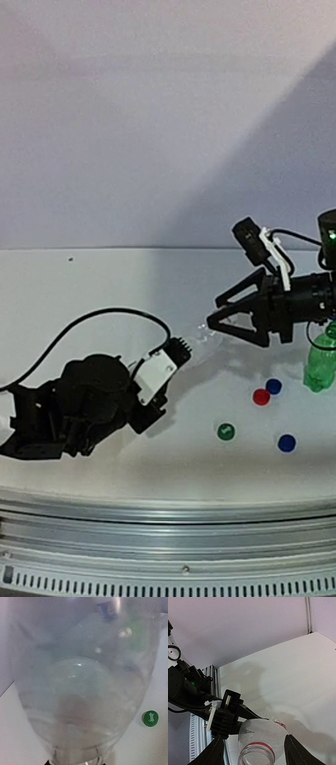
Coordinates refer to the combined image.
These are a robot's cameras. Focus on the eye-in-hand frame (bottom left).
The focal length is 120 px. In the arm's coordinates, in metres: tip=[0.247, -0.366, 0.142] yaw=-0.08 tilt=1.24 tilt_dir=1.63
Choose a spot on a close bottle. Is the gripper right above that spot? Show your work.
Close bottle: pixel (82, 695)
Spot straight below the gripper: (103, 756)
Error right in the picture ≈ -0.037 m
Error up in the picture ≈ 0.157 m
Picture right, in the arm's axes = (cos(yaw), sin(yaw)) = (cos(-0.08), sin(-0.08)) = (0.997, -0.080)
Picture up, in the arm's axes = (-sin(yaw), cos(yaw)) = (0.080, 0.997)
Move = error right × picture right + error up × picture up = -0.037 × (0.997, -0.080) + 0.157 × (0.080, 0.997) = (-0.024, 0.159) m
Goal = tip + move = (0.247, -0.366) + (-0.024, 0.159) = (0.223, -0.207) m
Length of the move = √((-0.024)² + 0.159²) = 0.161 m
Lined up (within 0.02 m)? 0.161 ≥ 0.02, so no
